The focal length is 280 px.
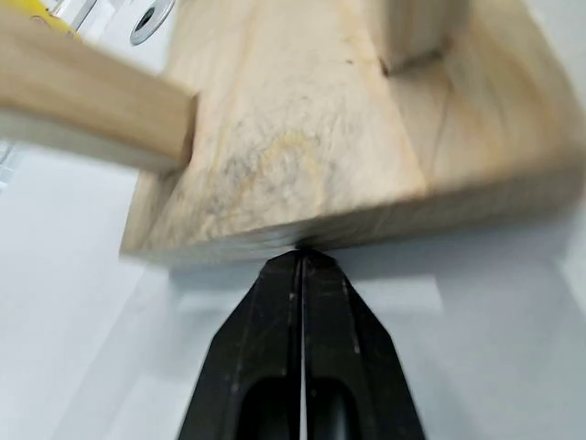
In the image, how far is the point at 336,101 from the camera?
72 mm

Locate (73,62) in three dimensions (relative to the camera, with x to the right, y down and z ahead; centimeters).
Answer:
(-6.8, -5.3, 8.3)

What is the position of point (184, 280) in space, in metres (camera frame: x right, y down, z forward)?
(-0.056, 0.020, 0.136)

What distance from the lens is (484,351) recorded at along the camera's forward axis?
0.068 m

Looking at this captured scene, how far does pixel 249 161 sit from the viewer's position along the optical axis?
0.279 feet

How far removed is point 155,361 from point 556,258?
150 mm

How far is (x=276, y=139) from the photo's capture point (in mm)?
81

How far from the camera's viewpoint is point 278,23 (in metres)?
0.095

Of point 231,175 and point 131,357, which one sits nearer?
point 231,175

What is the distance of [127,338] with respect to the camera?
143mm

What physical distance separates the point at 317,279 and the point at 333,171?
2.8cm

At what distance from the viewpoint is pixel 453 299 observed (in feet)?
0.242

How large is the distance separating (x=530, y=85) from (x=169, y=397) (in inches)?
5.91

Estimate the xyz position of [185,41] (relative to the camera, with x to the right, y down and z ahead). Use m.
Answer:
(-0.056, -0.098, 0.137)

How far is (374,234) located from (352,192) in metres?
0.022

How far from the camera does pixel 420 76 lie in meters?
0.061

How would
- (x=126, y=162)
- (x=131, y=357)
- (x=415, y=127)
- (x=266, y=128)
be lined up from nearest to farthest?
(x=415, y=127)
(x=266, y=128)
(x=126, y=162)
(x=131, y=357)

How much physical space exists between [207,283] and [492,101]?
119 mm

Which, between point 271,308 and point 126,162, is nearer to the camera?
point 271,308

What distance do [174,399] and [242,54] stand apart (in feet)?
0.448

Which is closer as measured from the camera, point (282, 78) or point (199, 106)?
point (282, 78)

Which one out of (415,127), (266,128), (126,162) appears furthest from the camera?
(126,162)

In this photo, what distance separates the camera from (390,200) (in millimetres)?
60
